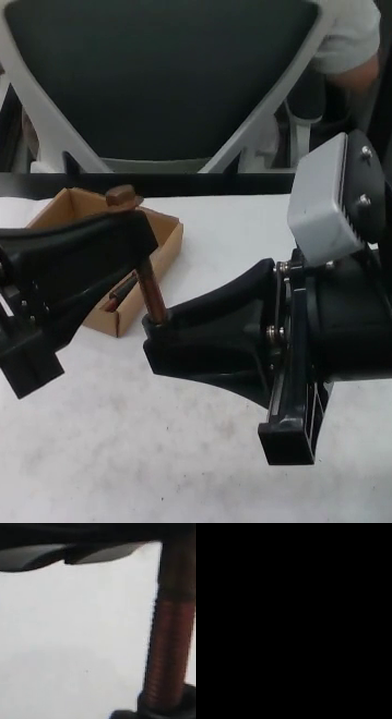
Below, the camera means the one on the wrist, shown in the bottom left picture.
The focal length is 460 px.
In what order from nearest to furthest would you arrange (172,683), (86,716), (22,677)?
(172,683), (86,716), (22,677)

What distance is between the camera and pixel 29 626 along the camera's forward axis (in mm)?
567

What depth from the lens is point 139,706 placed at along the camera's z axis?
0.363ft

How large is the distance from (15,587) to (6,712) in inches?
8.29

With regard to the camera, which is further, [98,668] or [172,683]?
[98,668]

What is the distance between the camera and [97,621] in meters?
0.54

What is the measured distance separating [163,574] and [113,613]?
0.45 metres

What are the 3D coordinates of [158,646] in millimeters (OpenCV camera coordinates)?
(13, 6, 100)

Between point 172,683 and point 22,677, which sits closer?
point 172,683

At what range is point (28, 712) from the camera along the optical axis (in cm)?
46.5

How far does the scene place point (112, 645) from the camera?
0.50 meters

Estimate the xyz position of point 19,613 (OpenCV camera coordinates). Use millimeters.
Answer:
(-95, -9, 592)

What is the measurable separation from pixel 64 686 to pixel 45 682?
24mm

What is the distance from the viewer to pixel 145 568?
59.4cm

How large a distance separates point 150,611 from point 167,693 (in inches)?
16.85

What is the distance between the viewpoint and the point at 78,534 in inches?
4.04

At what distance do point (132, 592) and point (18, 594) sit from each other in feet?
0.51

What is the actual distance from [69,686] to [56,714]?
3.4 centimetres

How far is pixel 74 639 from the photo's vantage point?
0.53m

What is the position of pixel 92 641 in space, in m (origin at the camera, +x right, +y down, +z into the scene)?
(-0.006, 0.023, 0.516)

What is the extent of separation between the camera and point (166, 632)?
0.10 meters

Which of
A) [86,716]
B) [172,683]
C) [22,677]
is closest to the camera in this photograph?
[172,683]
